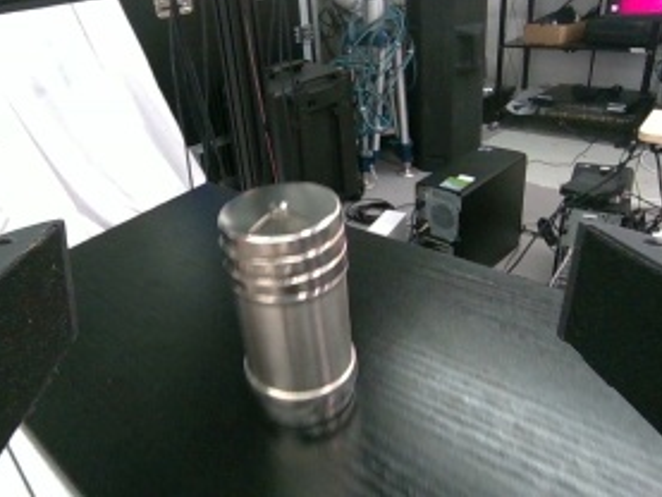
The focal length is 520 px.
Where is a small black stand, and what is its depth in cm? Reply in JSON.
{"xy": [479, 390], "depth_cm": 19.3}
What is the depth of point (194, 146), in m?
2.123
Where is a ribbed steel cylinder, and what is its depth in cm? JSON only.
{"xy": [290, 302], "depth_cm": 16.3}
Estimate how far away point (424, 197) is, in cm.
161.3
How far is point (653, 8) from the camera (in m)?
1.213
